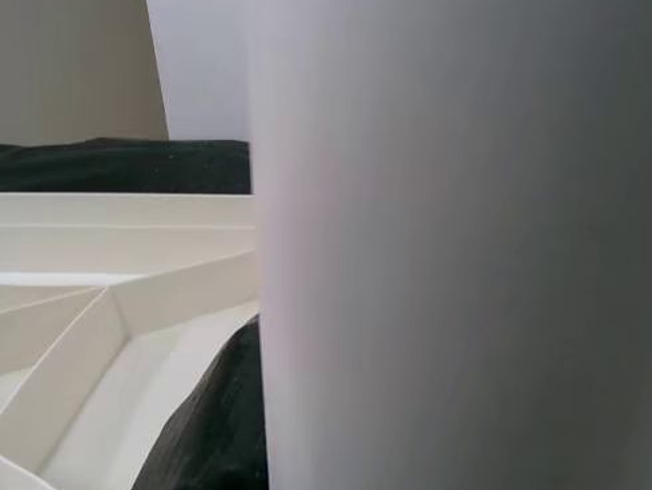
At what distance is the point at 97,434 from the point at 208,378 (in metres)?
0.18

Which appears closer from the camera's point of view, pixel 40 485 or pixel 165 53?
pixel 40 485

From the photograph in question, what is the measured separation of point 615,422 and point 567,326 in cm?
1.4

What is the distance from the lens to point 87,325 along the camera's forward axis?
0.27 metres

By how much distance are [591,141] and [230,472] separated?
0.163ft

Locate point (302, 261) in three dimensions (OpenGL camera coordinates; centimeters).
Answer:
(-0.2, -0.2, -5.3)

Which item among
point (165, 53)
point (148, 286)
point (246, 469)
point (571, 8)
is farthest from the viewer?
point (165, 53)

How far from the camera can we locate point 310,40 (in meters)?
0.05

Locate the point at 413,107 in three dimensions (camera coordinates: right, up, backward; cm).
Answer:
(0.7, 1.1, -4.3)

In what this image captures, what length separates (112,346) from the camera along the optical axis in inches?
10.83

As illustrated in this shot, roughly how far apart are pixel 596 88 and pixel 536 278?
0.02 m

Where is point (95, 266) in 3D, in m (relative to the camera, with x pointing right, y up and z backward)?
(-0.143, -0.014, -0.344)

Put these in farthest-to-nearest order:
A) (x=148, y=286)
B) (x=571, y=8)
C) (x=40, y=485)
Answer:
(x=148, y=286), (x=40, y=485), (x=571, y=8)

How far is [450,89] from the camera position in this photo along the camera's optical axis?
41mm

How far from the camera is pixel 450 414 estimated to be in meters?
0.05

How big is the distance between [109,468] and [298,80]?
0.20 metres

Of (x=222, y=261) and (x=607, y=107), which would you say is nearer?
(x=607, y=107)

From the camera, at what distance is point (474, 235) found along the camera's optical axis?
0.04 metres

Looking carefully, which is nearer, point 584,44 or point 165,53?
point 584,44

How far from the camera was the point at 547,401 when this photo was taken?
51 millimetres

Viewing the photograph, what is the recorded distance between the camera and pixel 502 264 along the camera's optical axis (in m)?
0.05

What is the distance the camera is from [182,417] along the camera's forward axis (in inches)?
2.64

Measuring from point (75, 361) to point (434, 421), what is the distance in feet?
0.78
